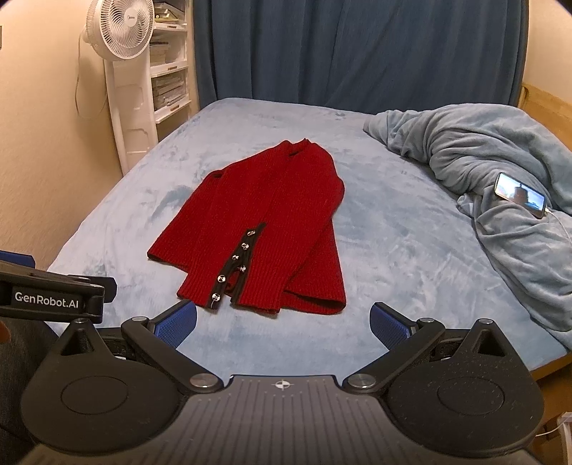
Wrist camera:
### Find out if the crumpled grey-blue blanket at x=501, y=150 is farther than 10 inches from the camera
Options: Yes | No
Yes

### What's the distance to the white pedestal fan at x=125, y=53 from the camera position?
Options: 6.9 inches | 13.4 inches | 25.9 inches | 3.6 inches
25.9 inches

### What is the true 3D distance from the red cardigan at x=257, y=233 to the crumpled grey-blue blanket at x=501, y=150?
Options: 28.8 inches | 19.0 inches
28.8 inches

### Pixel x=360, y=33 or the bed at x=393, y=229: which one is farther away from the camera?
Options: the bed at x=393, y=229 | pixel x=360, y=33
pixel x=360, y=33

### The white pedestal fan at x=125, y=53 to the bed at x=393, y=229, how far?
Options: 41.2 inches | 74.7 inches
41.2 inches

